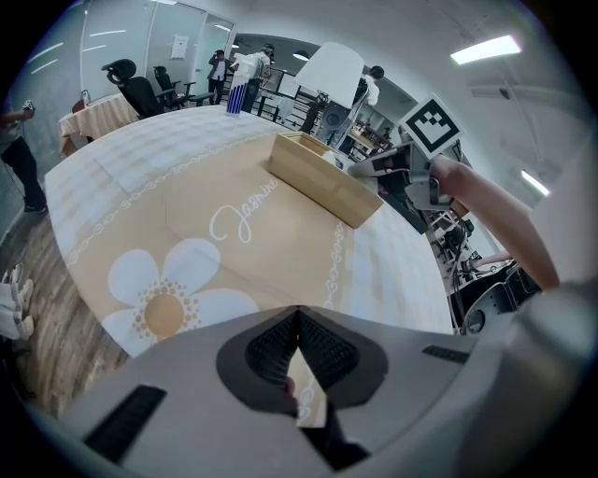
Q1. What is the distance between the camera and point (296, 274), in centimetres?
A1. approximately 17.7 centimetres

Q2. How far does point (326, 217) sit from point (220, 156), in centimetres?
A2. approximately 25.8 centimetres

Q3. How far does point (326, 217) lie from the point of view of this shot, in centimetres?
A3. approximately 27.1 centimetres

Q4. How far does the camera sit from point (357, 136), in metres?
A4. approximately 1.990 metres

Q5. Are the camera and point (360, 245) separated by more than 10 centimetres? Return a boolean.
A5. true

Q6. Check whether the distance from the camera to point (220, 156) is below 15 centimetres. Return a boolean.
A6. false

